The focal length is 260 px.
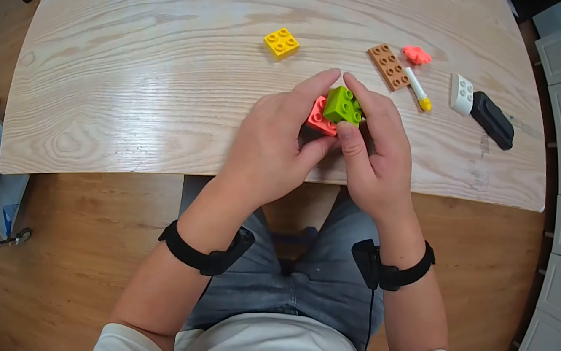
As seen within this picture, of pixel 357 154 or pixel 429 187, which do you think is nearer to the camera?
pixel 357 154

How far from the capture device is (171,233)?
25.8 centimetres

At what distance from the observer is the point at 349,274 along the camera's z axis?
0.45m

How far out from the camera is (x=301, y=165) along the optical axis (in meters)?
0.25

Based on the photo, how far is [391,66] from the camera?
29.8 cm

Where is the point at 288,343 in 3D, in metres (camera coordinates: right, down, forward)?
(0.017, 0.219, 0.291)

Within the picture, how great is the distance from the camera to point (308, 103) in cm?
21.8

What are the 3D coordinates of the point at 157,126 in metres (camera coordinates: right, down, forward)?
(-0.148, -0.065, 0.292)

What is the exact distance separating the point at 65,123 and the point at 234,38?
270mm

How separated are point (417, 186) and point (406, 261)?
0.10m

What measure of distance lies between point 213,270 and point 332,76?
23.8 centimetres

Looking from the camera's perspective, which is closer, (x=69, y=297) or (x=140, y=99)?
(x=140, y=99)

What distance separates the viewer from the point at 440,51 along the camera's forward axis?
12.46 inches

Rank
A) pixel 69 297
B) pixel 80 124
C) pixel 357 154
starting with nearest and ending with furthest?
pixel 357 154 < pixel 80 124 < pixel 69 297

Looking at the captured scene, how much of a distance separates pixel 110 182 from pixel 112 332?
0.96 meters

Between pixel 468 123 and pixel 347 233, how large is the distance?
0.31 metres

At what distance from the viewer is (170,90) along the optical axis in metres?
0.29

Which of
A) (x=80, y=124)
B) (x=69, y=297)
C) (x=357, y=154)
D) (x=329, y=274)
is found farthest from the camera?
(x=69, y=297)

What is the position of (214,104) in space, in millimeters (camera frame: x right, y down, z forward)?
(-76, -86, 295)

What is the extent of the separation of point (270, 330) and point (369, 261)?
0.17 meters

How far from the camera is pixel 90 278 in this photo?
895 mm

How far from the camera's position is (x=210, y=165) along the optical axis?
29.6cm
